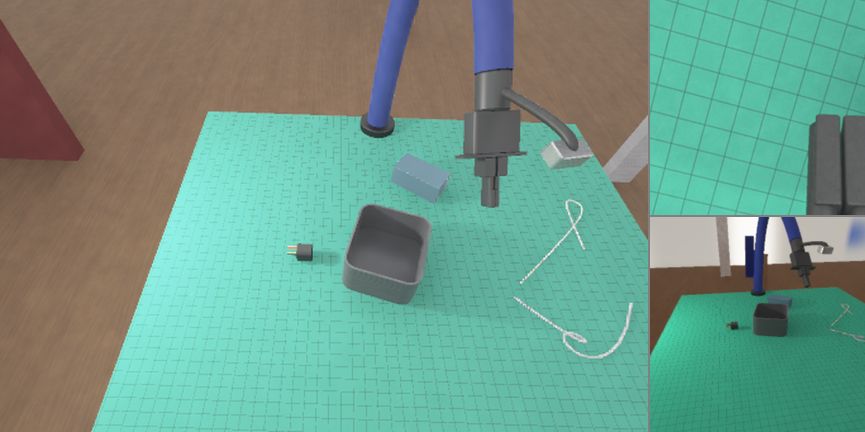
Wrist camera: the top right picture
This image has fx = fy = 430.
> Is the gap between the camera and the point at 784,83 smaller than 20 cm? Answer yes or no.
No
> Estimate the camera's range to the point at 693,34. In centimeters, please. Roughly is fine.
29 cm
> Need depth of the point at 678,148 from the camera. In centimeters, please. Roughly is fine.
30 cm
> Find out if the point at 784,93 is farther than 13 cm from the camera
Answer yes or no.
Yes
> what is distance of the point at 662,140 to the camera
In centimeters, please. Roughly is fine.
30 cm
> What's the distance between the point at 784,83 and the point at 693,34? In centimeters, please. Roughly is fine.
7 cm
